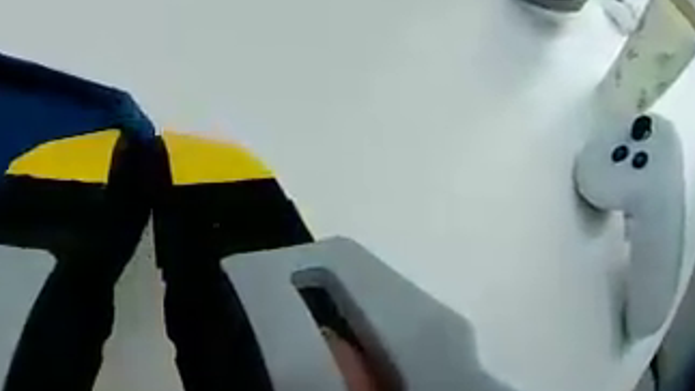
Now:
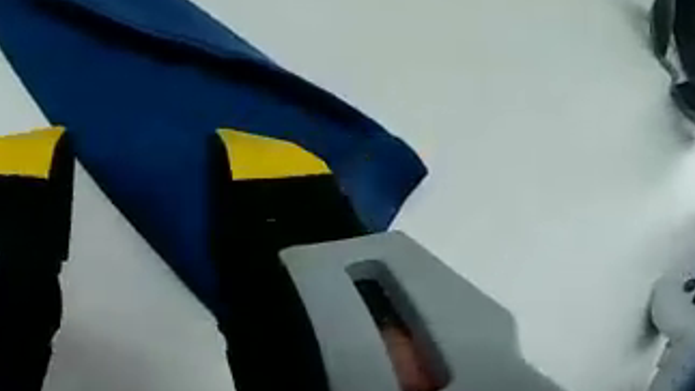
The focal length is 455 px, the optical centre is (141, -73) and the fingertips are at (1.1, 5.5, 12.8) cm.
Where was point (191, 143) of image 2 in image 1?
out of view
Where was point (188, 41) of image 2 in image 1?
out of view
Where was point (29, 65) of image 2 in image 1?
out of view
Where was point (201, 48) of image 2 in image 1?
out of view
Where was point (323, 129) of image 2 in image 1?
[64, 110]
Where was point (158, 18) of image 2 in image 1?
out of view
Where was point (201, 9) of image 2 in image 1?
out of view
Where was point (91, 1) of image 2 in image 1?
out of view
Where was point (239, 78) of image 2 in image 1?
out of view
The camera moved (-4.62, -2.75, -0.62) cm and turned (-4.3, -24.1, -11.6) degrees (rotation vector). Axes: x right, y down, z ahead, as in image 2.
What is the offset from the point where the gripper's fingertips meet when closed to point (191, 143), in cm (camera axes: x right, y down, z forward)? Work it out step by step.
Match in image 1: out of view, so can't triangulate
Estimated depth ≈ 13.2 cm
Right of the camera ≈ 1.6 cm
Down from the camera ≈ 6.8 cm
Offset = (right, down, depth) - fingertips = (1.6, 6.8, 13.2) - (1.1, 5.5, 12.8) = (0.5, 1.3, 0.4) cm
Between the fingers? maybe
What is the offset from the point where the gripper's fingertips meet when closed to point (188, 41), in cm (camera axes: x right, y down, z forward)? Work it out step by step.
Match in image 1: out of view, so can't triangulate
Estimated depth ≈ 15.6 cm
Right of the camera = (x - centre x) * depth / focal length = (188 - 141) * 15.6 / 455 = 1.6 cm
Down from the camera = (y - centre y) * depth / focal length = (41 - (-73)) * 15.6 / 455 = 3.9 cm
Offset = (right, down, depth) - fingertips = (1.6, 3.9, 15.6) - (1.1, 5.5, 12.8) = (0.5, -1.6, 2.8) cm
Between the fingers? no
